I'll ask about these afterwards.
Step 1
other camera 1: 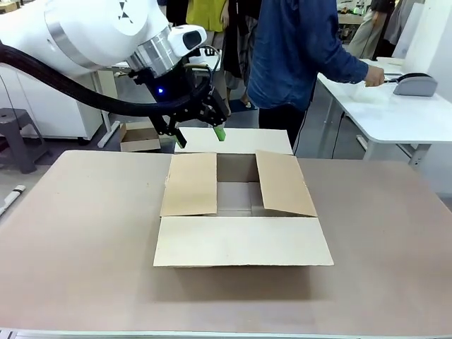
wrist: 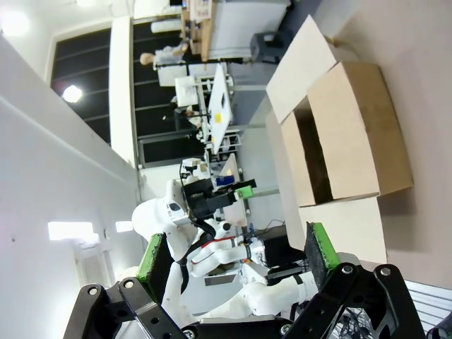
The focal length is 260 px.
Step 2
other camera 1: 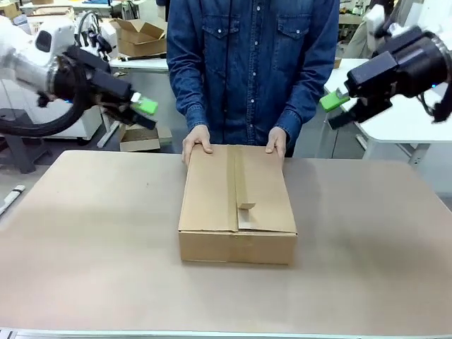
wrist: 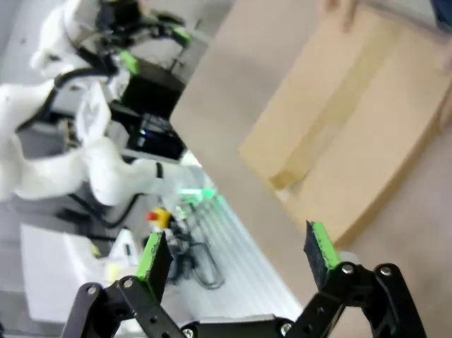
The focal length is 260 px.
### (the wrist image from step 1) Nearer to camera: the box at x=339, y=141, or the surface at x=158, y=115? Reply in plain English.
The box at x=339, y=141, by the look of it.

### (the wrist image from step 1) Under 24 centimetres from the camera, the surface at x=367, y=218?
no

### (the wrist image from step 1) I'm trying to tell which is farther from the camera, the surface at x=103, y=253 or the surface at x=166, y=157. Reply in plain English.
I'd go with the surface at x=166, y=157.

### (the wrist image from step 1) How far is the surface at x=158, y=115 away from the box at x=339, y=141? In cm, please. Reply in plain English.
Estimated: 443 centimetres.

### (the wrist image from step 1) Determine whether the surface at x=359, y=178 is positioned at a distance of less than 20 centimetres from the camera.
no

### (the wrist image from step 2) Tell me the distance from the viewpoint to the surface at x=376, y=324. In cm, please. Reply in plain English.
Somewhere near 8 centimetres.

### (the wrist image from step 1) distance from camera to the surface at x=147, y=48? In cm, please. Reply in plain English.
Somewhere near 434 centimetres.

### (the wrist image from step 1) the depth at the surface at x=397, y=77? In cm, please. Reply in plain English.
Estimated at 37 centimetres.

